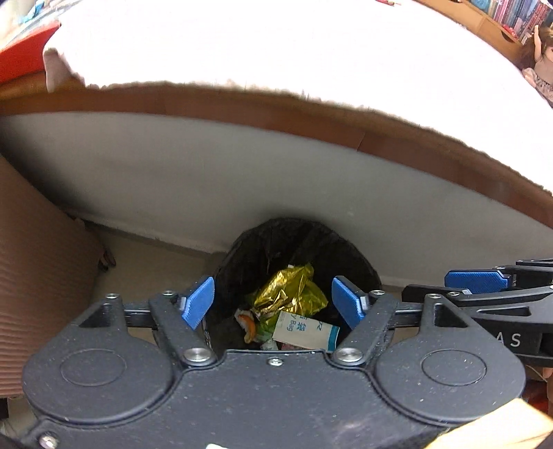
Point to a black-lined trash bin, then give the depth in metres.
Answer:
(263, 242), 0.410 metres

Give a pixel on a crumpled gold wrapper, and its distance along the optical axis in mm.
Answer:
[290, 292], 466 mm

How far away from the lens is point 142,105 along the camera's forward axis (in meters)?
0.20

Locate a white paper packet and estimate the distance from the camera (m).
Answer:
[304, 328], 0.447 m

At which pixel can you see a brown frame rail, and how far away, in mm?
(277,117), 203 mm

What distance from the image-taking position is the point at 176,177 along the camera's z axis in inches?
14.74

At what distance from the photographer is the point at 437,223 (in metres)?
0.37

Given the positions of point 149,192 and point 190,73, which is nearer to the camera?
point 190,73

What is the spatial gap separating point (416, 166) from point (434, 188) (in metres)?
0.09

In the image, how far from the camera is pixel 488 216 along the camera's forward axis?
31.1 centimetres

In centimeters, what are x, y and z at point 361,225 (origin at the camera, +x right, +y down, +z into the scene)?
(14.7, 1.3, 42.0)

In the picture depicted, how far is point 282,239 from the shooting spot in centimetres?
42.6

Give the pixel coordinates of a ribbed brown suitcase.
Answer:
(38,276)

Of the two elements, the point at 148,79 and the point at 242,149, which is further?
the point at 242,149

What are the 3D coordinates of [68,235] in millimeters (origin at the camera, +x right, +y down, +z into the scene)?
(-494, 42, 474)

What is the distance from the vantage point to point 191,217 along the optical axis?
19.95 inches

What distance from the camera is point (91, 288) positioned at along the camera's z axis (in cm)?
58.8

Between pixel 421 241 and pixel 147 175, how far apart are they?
50.4cm

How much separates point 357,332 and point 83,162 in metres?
0.49

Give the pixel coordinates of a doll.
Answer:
(539, 52)

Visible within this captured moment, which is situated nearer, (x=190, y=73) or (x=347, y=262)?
(x=190, y=73)

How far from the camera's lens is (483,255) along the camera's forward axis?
0.45 m

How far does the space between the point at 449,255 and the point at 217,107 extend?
1.779 ft
